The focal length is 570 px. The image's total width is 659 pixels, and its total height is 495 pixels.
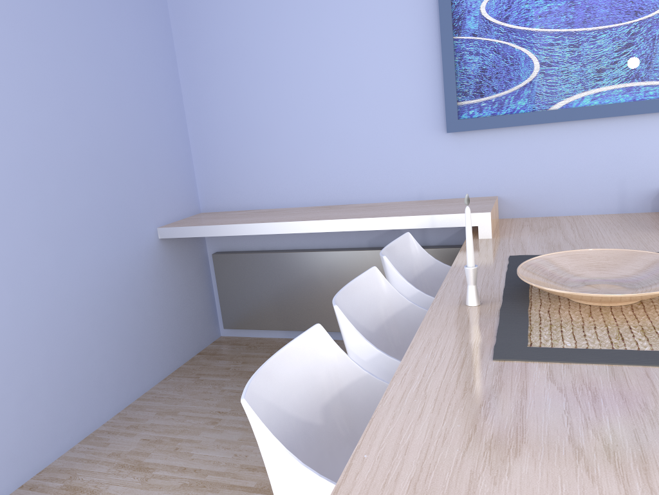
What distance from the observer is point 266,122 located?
3346 mm

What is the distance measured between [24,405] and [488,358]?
1972 mm

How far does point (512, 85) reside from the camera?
9.14 ft

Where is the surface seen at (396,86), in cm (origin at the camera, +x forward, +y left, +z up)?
(304, -36, 86)

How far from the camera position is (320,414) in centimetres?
152

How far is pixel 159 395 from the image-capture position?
3.05m

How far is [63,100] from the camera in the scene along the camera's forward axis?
2.62 m

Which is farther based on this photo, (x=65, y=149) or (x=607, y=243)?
(x=65, y=149)

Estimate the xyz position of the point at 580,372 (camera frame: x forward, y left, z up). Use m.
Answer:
(1.27, -0.56, -0.28)

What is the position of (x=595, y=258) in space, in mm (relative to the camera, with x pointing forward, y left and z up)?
(1903, -887, -38)

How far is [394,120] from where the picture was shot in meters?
3.09

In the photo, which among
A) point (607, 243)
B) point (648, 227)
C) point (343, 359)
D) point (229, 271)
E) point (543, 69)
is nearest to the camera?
point (343, 359)

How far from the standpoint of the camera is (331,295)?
11.1ft

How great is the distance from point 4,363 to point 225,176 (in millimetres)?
1660

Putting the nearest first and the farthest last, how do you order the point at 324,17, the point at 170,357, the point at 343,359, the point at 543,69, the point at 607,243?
the point at 343,359, the point at 607,243, the point at 543,69, the point at 324,17, the point at 170,357

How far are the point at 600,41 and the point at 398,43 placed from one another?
37.9 inches

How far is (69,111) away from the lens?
265 centimetres

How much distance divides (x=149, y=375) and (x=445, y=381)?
2.25 meters

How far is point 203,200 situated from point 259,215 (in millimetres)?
551

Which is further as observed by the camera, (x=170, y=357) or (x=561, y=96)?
(x=170, y=357)

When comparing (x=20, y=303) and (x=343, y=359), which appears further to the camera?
(x=20, y=303)

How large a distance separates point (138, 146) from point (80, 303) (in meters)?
0.92

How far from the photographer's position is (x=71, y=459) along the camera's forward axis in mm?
2512
